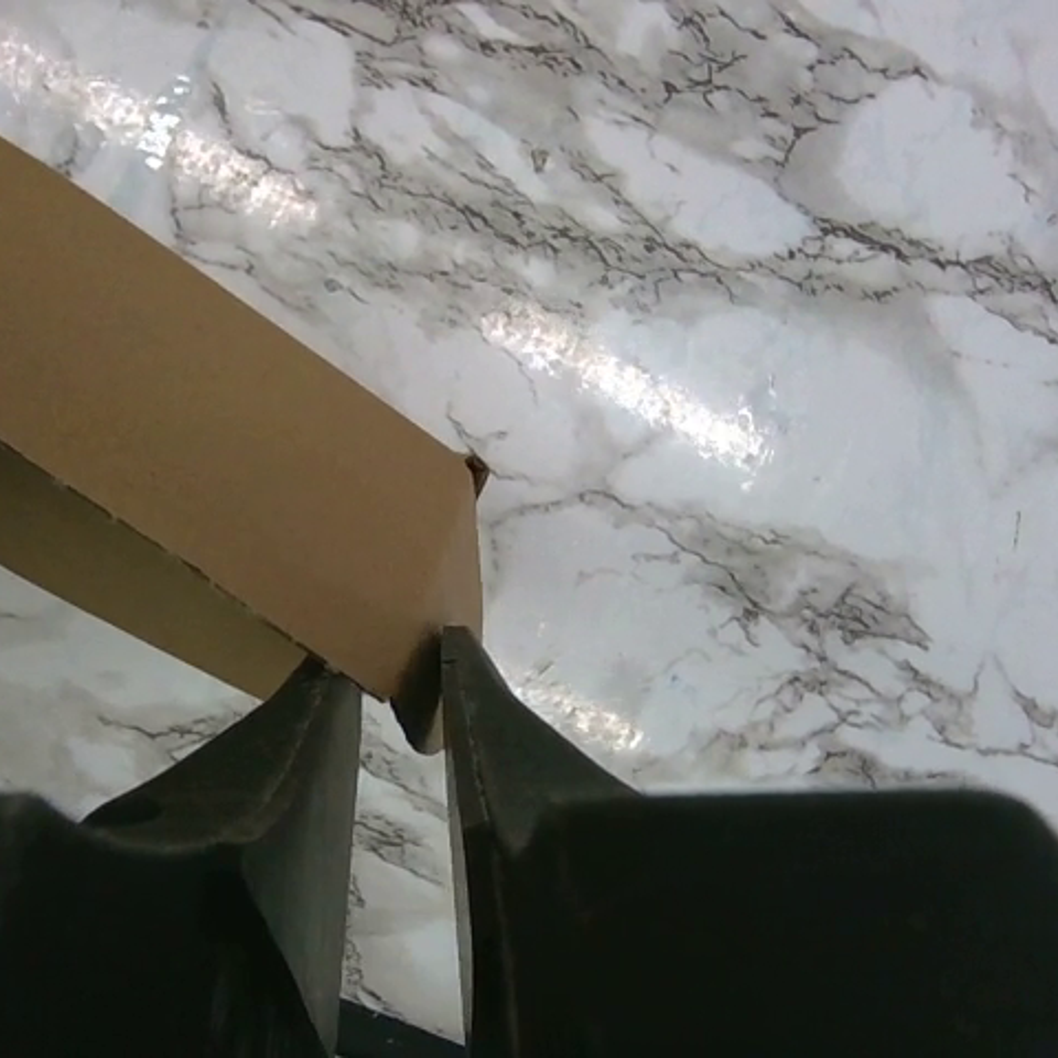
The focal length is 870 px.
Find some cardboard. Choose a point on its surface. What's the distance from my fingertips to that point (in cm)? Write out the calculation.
Where the fingertips would meet: pixel (400, 648), depth ~ 14.9 cm
Cardboard: pixel (65, 397), depth ~ 12.3 cm
Ahead = object depth - fingertip depth = 12.3 - 14.9 = -2.6 cm
Right of the fingertips ~ -4.7 cm
Down from the fingertips ~ -3.9 cm
Straight-line distance = sqrt(ahead**2 + right**2 + down**2) = sqrt((-2.6)**2 + (-4.7)**2 + (-3.9)**2) = 6.6 cm
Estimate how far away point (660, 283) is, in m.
0.261
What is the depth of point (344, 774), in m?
0.136
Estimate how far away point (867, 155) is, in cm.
25.9
